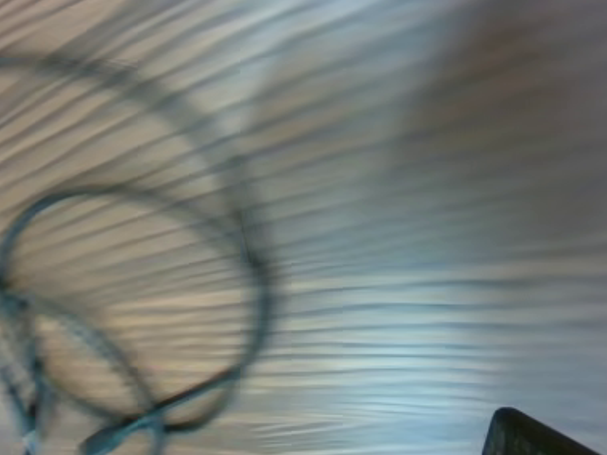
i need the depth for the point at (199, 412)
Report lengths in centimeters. 25.1
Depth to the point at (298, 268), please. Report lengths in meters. 0.204
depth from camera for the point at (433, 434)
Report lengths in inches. 8.7
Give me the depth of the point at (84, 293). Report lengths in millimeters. 237
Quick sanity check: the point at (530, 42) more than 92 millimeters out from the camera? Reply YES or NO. YES.
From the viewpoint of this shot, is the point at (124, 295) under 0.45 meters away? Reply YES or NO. YES.
